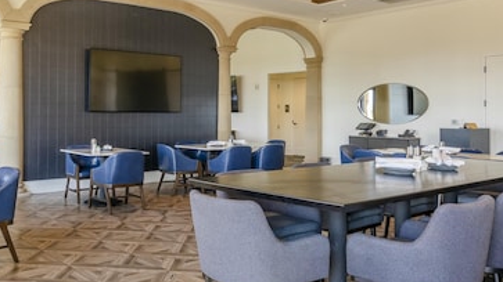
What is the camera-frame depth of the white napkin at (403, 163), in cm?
367.8
